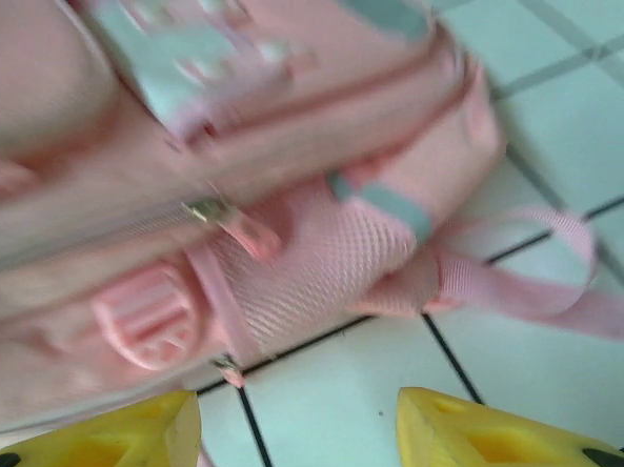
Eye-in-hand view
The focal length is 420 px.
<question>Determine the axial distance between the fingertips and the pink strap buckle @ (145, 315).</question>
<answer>62 mm.</answer>
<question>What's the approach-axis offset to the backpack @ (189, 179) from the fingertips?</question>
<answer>85 mm.</answer>
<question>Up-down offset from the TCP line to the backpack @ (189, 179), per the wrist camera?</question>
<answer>29 mm up.</answer>
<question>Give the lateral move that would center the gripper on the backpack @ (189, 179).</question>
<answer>39 mm left.</answer>
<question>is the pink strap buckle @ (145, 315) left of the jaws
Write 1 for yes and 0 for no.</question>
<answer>1</answer>
